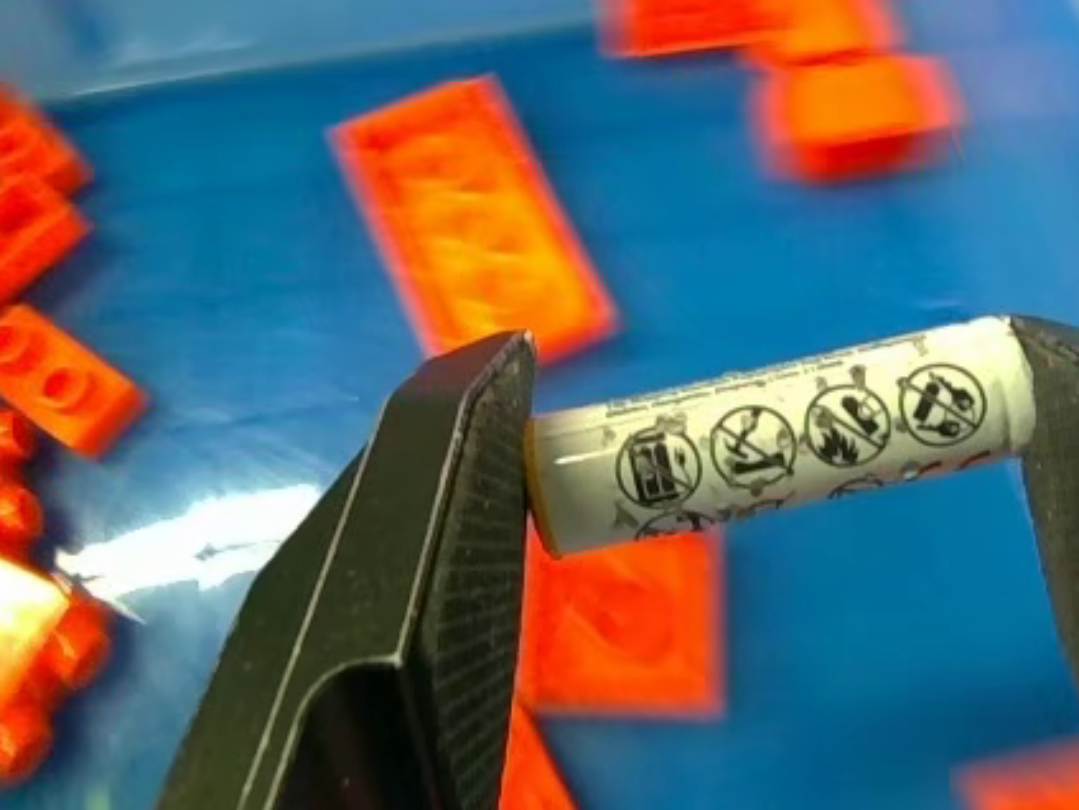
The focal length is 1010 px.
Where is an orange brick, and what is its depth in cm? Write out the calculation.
Location: (21, 355)
Opposite edges: (26, 414), (78, 344)
Span in the image = √((78 - 26)² + (414 - 344)²) = 87 px
Physical span ≈ 1.5 cm
Distance = focal length × physical span / span in the image = 1010 × 1.5 / 87 = 17.4 cm
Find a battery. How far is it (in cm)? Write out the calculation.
Location: (729, 449)
Opposite edges: (765, 371), (795, 505)
Span in the image = √((795 - 765)² + (505 - 371)²) = 137 px
Physical span ≈ 1.3 cm
Distance = focal length × physical span / span in the image = 1010 × 1.3 / 137 = 9.6 cm
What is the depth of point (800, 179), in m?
0.210
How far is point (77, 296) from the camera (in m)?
0.198
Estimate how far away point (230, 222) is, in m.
0.204
